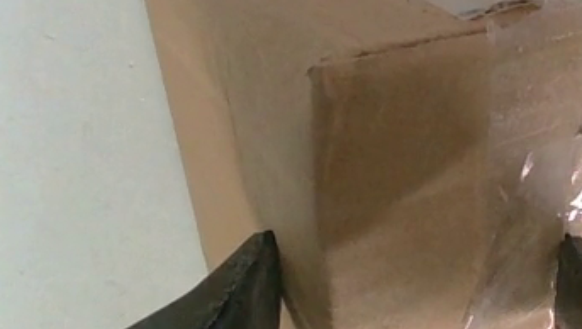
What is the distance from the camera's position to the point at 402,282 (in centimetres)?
12.1

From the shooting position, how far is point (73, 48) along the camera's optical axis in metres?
0.202

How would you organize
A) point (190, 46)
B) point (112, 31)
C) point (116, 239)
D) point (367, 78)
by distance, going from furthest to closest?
point (116, 239), point (112, 31), point (190, 46), point (367, 78)

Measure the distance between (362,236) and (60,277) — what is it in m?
0.137

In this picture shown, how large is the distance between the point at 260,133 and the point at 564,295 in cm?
6.2

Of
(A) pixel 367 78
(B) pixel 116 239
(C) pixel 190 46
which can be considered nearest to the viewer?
(A) pixel 367 78

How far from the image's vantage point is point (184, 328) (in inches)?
3.96

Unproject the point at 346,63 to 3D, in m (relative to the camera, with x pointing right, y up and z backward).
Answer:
(0.008, 0.014, -0.103)

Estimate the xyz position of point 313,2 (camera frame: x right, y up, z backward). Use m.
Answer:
(0.004, 0.028, -0.127)

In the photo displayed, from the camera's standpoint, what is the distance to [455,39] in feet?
0.352

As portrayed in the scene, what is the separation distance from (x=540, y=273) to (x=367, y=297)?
0.037 meters

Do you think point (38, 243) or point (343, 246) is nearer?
point (343, 246)

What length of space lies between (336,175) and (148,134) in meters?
0.121

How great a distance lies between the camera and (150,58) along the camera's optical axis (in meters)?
0.212

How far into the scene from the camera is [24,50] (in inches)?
7.79

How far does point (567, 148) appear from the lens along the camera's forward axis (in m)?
0.123

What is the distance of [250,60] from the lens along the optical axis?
0.128 meters

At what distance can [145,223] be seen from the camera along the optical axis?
231 mm

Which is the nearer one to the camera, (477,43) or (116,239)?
(477,43)

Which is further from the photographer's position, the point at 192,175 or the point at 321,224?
the point at 192,175

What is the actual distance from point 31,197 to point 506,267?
0.138 m

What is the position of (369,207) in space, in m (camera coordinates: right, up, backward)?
(0.012, -0.007, -0.113)

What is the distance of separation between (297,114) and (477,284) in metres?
0.047
